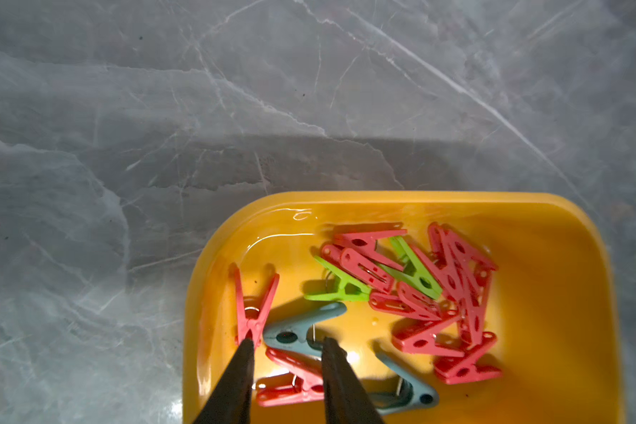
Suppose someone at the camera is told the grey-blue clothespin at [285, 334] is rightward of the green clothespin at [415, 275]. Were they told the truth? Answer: no
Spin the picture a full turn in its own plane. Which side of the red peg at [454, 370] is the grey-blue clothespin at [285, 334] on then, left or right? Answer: left
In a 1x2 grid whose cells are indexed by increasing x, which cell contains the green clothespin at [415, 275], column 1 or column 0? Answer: column 1
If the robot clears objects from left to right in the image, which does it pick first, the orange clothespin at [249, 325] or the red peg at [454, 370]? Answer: the orange clothespin
